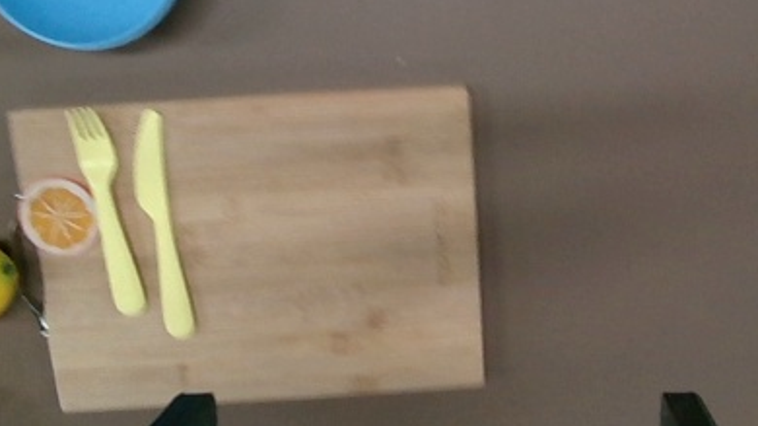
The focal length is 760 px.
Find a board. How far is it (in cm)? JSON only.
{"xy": [257, 244], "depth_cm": 56.0}
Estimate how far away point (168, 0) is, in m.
0.493
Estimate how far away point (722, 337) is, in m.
0.609
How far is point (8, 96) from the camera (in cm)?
54.5
